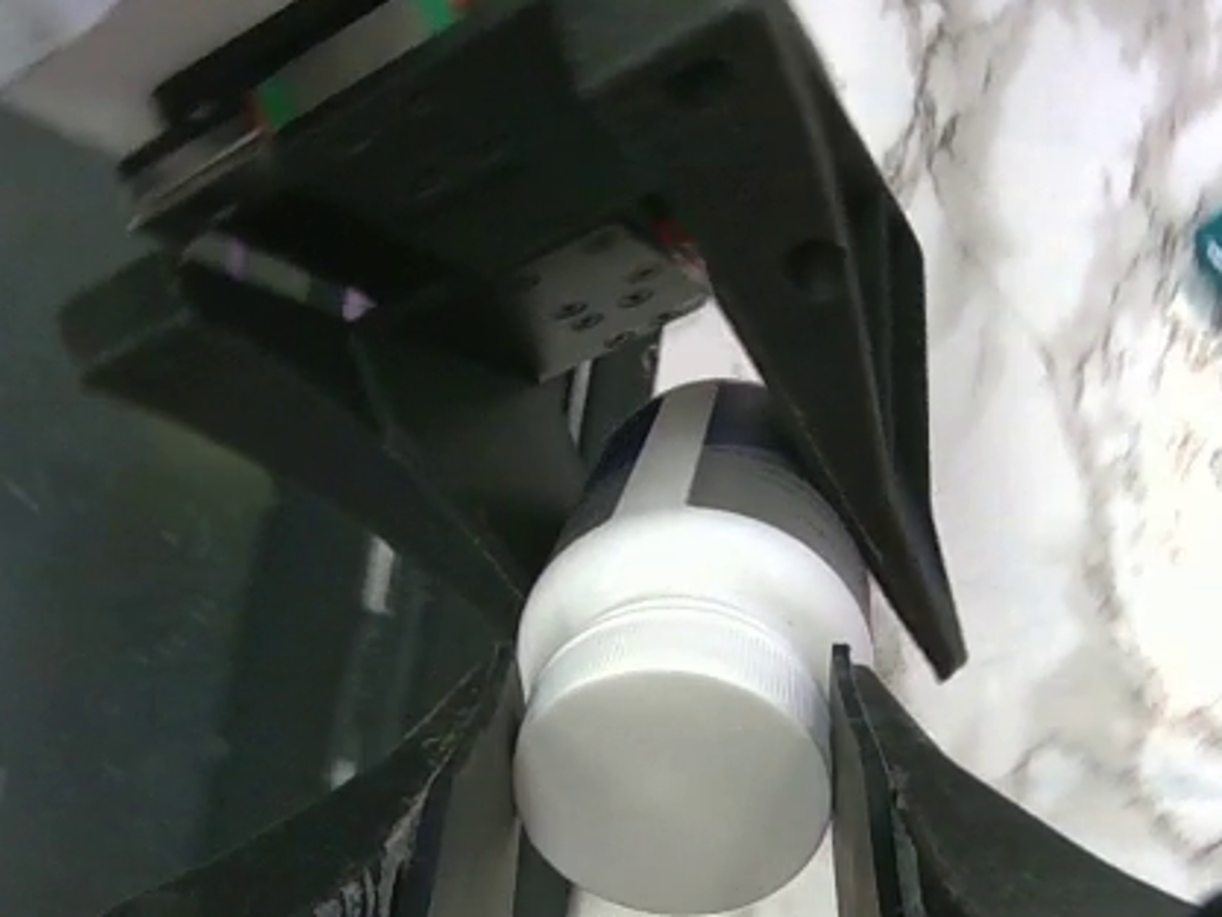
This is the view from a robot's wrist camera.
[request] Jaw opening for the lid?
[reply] 37 mm
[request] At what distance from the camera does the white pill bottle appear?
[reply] 140 mm
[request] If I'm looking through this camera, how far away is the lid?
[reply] 133 mm
